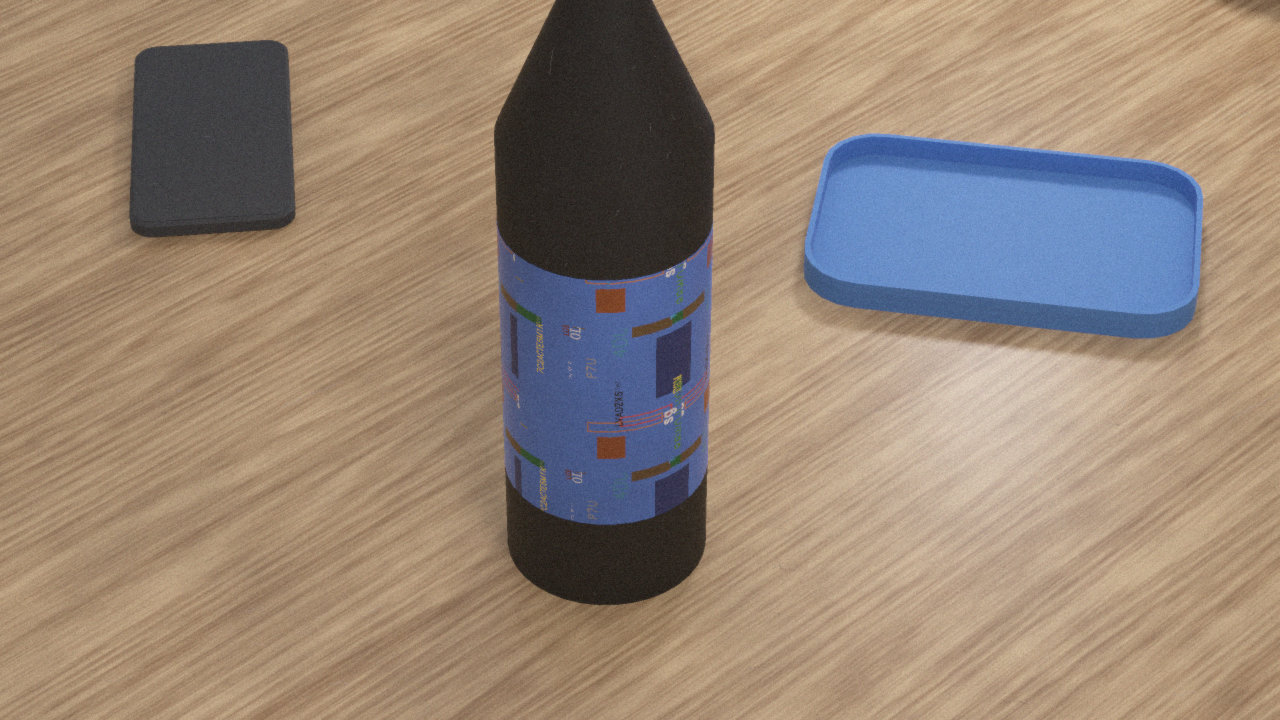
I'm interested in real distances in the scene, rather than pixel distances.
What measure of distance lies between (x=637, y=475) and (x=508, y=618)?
0.079 m

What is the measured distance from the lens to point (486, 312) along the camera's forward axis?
1212 mm

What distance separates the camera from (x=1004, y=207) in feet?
4.166

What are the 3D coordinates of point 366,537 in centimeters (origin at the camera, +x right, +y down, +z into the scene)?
(-10.5, 6.8, 109.9)

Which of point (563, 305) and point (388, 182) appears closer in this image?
point (563, 305)

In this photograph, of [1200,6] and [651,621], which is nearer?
[651,621]

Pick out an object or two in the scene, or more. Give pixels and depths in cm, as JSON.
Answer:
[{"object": "phone", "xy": [211, 139], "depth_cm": 130.1}]

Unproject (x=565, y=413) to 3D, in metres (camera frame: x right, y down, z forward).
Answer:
(-0.026, 0.019, 1.016)

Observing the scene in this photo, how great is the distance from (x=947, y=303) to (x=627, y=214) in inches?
11.01

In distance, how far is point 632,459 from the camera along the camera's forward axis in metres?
1.027

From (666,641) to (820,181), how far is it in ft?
0.951

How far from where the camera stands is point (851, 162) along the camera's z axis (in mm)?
1298

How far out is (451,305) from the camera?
121.6 centimetres

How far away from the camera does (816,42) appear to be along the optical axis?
4.543 ft

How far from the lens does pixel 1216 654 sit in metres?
1.049

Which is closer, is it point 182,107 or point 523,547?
point 523,547

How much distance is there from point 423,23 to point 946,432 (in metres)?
0.388

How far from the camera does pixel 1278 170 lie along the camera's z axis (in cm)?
129.9
